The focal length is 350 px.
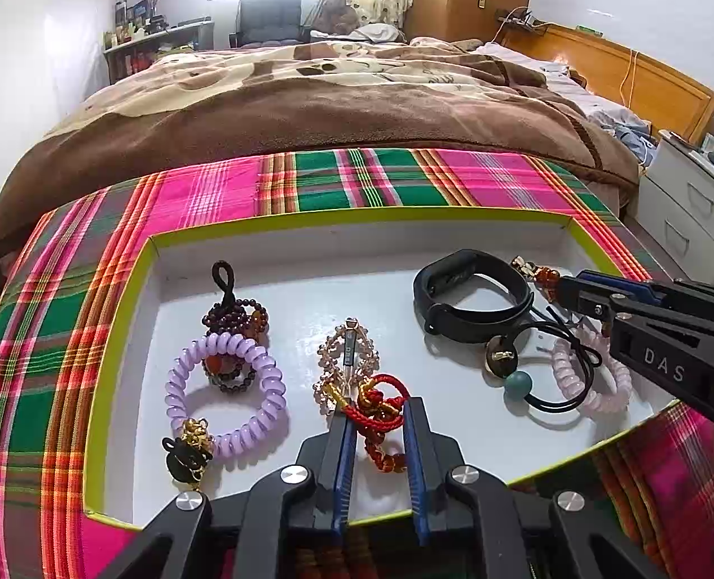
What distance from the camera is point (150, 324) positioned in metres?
0.16

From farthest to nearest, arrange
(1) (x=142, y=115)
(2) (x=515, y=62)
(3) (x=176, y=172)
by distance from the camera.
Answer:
(2) (x=515, y=62)
(1) (x=142, y=115)
(3) (x=176, y=172)

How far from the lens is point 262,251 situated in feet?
0.63

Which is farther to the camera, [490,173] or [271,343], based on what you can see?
[490,173]

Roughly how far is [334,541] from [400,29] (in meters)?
2.98

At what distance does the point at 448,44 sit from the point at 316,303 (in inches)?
62.83

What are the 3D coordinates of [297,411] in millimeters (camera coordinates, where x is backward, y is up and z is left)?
(-139, -51, 26)

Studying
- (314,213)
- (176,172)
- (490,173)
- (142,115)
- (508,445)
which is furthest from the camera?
(142,115)

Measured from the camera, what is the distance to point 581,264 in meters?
0.21

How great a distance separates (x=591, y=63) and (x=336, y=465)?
1.91 m

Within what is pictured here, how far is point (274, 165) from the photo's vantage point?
0.960 feet

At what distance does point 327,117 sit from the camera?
1.933 ft

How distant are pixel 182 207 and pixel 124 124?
0.53m

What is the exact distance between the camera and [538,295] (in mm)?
194

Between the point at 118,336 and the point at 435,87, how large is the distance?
0.95 m

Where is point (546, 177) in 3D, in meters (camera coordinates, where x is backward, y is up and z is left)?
(-0.329, 0.129, -0.206)

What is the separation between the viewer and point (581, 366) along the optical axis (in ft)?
0.50

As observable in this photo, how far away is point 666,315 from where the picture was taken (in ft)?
0.33

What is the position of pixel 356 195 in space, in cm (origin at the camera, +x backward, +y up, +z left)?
(-26.1, 7.2, 0.1)

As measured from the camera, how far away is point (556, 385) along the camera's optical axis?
0.495 ft

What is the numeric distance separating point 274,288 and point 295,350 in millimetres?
43

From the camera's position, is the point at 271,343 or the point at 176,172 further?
the point at 176,172
